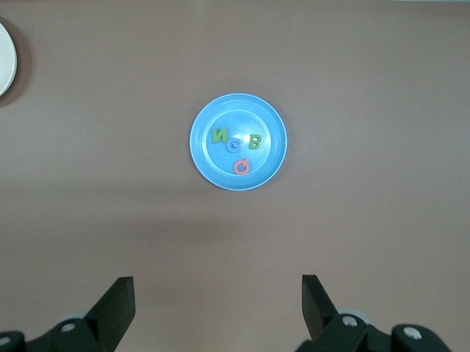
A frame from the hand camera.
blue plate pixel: <205, 158>
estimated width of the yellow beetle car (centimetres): no yellow beetle car visible
